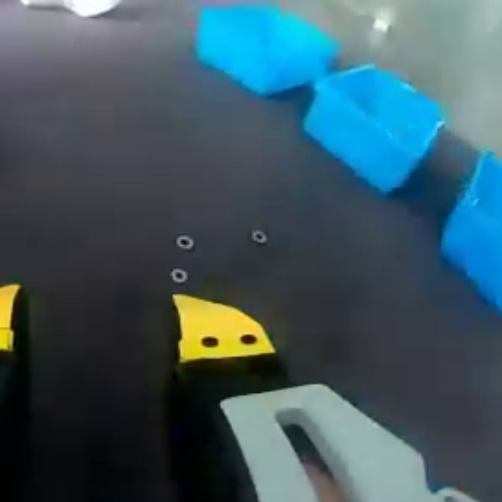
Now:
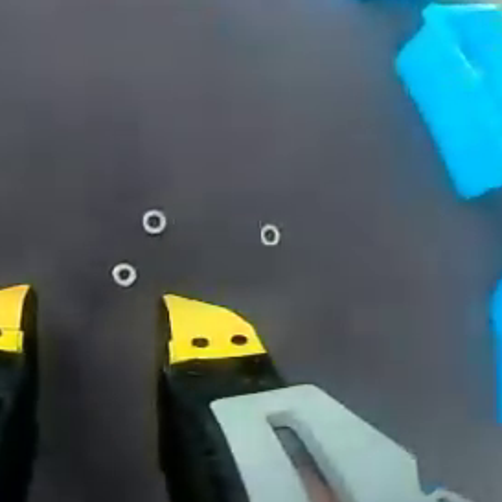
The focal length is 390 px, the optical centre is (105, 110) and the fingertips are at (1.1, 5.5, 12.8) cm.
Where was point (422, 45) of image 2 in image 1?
[318, 107]
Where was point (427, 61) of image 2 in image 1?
[325, 117]
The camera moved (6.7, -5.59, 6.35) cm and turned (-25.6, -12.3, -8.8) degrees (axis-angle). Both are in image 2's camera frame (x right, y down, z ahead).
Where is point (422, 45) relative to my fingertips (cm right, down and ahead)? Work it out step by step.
Same point in image 1: (318, 107)
Lens distortion: too large to triangulate
Depth by eye ≈ 18.2 cm
Right of the camera ≈ 19.8 cm
Down from the camera ≈ -4.1 cm
Offset = (right, down, depth) - fingertips = (19.8, -4.1, 18.2) - (1.1, 5.5, 12.8) = (18.7, -9.6, 5.4) cm
If I closed now, would that point be between the fingertips? no
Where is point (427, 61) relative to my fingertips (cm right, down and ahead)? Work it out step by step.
Same point in image 1: (325, 117)
Lens distortion: too large to triangulate
Depth by eye ≈ 18.0 cm
Right of the camera ≈ 20.1 cm
Down from the camera ≈ -3.1 cm
Offset = (right, down, depth) - fingertips = (20.1, -3.1, 18.0) - (1.1, 5.5, 12.8) = (19.0, -8.6, 5.2) cm
If I closed now, would that point be between the fingertips? no
